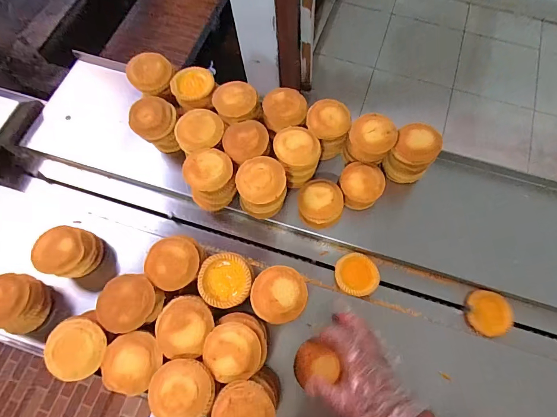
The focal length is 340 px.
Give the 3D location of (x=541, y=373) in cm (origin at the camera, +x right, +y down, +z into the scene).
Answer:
(38.9, 24.4, 46.8)

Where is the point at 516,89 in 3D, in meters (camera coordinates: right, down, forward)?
(1.170, -0.586, 1.562)

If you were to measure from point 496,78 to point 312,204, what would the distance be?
161.5 centimetres

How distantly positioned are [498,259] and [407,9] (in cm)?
151.2

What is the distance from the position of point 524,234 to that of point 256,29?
115.1 centimetres

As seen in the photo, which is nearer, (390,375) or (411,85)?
(390,375)

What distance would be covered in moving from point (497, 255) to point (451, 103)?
3.501 ft

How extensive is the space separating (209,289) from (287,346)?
0.636ft

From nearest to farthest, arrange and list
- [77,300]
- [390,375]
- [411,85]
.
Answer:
[390,375] → [77,300] → [411,85]

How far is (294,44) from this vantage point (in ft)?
4.185

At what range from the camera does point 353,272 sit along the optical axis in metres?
0.536

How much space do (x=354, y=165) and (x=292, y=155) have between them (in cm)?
10.7

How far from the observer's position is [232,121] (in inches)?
21.48

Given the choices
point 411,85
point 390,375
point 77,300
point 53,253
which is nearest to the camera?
point 390,375

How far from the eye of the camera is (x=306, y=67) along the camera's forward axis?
1436 mm

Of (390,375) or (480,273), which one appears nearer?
(390,375)

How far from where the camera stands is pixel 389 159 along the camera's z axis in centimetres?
54.7

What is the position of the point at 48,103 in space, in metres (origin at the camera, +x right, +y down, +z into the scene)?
(-0.431, -0.199, 0.667)

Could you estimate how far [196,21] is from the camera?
2497mm

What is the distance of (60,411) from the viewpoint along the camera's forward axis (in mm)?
1376

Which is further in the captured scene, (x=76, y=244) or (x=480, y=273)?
(x=480, y=273)

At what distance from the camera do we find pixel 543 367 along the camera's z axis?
0.468m

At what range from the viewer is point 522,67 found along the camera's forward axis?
1.515 meters
